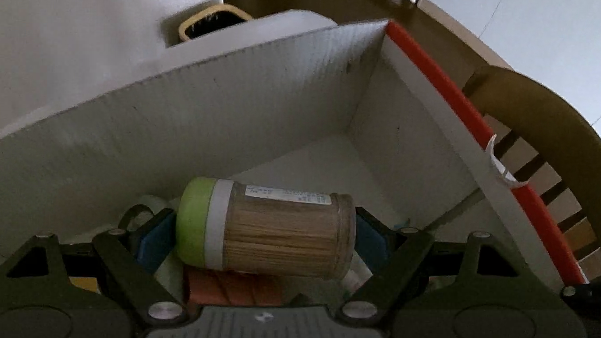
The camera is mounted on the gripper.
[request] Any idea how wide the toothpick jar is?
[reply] 3.7 cm.
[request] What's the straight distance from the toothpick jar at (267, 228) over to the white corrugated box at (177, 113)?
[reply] 6.5 cm.
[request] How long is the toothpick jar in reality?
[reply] 7.1 cm.
